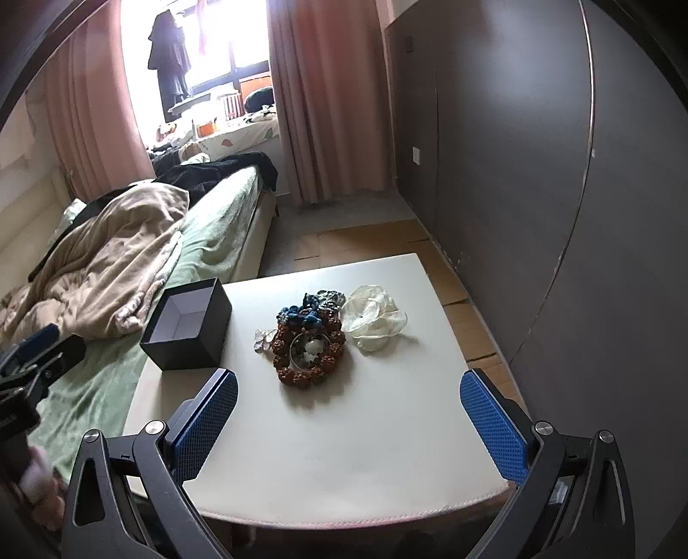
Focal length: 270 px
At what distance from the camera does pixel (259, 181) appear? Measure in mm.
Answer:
1197 mm, roughly.
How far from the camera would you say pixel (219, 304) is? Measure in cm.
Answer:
About 34.0 cm.
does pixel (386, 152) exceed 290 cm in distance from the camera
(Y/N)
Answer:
N
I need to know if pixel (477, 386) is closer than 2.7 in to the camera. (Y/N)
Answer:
N
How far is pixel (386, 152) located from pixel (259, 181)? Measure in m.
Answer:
0.805 m
